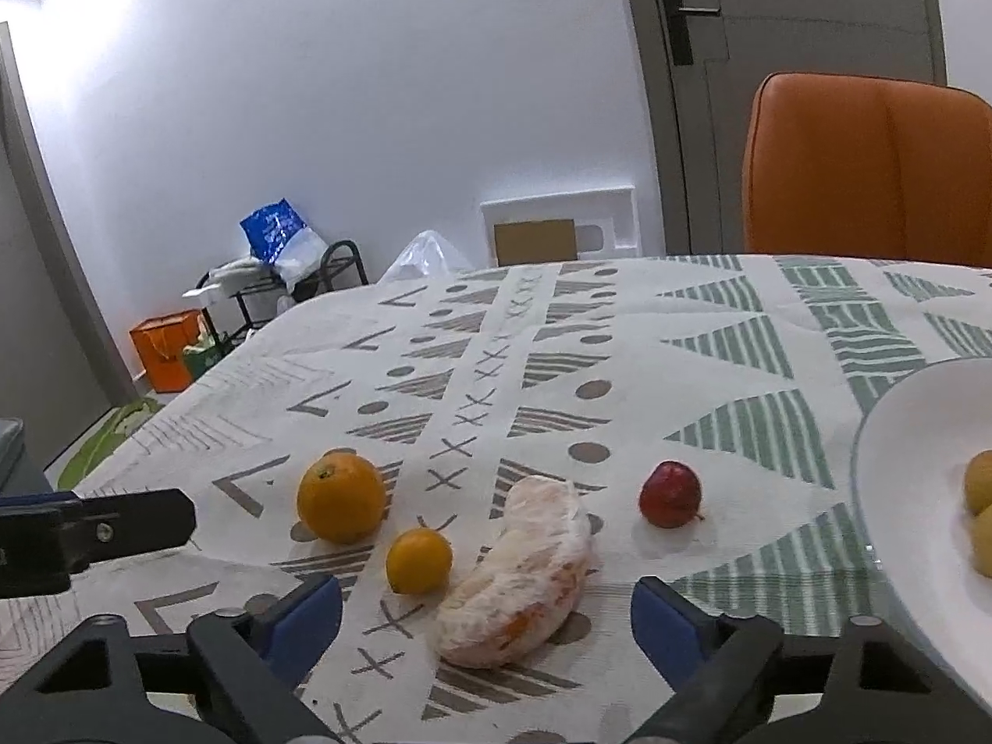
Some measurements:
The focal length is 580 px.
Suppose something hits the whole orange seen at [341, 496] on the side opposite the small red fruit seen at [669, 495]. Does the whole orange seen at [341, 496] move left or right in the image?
right
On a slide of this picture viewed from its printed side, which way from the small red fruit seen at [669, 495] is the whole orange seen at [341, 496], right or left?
left
